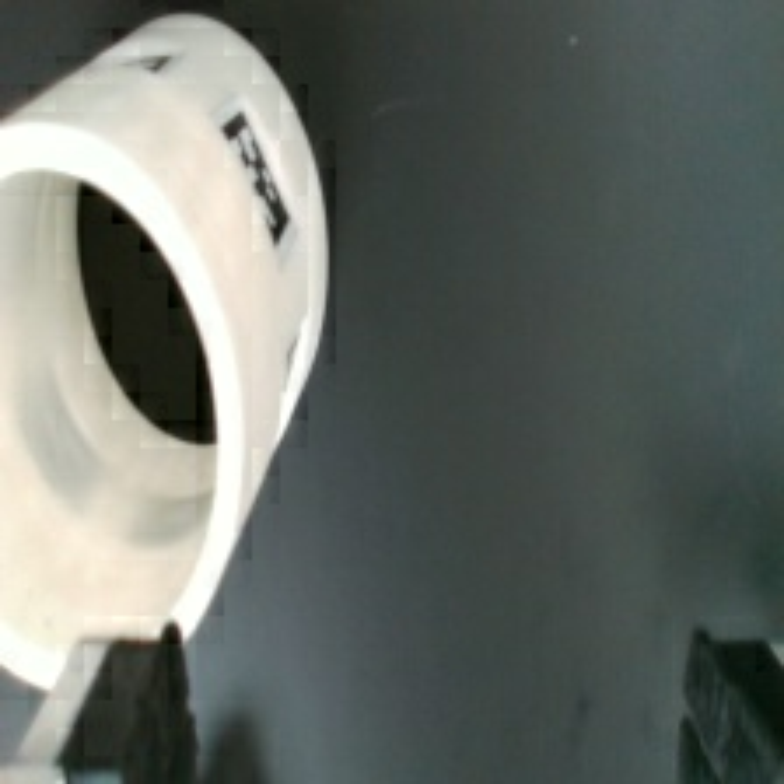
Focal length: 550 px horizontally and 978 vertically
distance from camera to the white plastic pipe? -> Looks like 5.7 inches.
